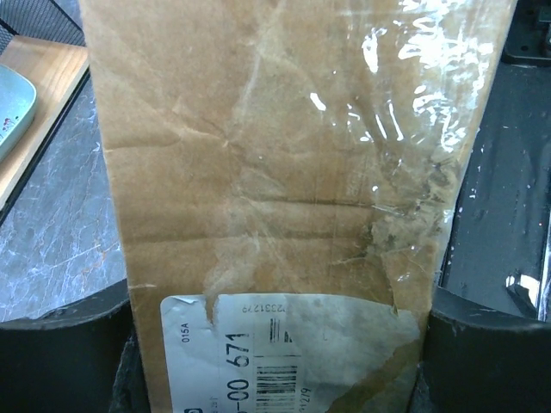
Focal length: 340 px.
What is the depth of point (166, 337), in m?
0.079
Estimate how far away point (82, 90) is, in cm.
42.3
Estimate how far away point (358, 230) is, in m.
0.070
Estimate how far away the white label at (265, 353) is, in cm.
8.1
